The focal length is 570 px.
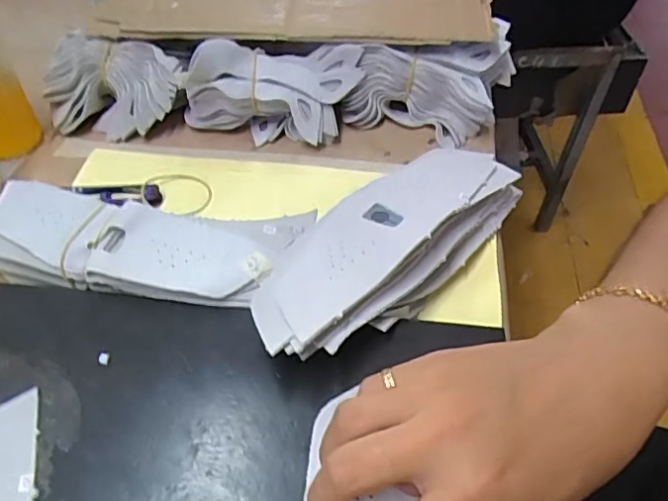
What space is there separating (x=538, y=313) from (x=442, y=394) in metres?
1.125

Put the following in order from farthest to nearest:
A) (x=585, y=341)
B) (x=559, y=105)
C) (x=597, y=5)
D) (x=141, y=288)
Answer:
(x=559, y=105)
(x=597, y=5)
(x=141, y=288)
(x=585, y=341)

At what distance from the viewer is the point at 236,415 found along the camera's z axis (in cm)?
28.4

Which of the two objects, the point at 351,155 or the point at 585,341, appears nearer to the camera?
the point at 585,341

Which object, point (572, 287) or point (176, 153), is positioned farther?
point (572, 287)

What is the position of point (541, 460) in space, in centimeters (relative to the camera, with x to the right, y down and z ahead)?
(7.6, 7.7, 20.8)

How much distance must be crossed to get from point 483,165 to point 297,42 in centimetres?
17.9

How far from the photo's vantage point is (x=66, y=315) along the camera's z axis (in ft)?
1.059

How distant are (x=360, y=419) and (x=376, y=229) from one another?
5.29 inches

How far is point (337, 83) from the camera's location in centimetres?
45.2

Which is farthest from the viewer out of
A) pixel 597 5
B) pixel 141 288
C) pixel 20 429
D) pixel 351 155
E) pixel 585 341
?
pixel 597 5

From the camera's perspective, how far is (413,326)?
0.319 meters

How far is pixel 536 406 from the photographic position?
216 mm

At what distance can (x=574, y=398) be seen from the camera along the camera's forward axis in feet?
0.710

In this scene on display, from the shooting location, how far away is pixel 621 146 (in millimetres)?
1593

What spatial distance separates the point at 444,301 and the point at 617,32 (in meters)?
0.954

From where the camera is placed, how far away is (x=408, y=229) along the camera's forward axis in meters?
0.334

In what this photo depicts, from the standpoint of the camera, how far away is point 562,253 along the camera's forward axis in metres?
1.359

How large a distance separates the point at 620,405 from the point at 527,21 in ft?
3.052

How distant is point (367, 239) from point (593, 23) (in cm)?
92.9

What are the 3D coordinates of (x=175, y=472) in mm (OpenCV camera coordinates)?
(-74, 104, 265)

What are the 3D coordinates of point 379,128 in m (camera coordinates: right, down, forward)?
(0.038, -0.101, 0.472)

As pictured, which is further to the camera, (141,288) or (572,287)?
(572,287)
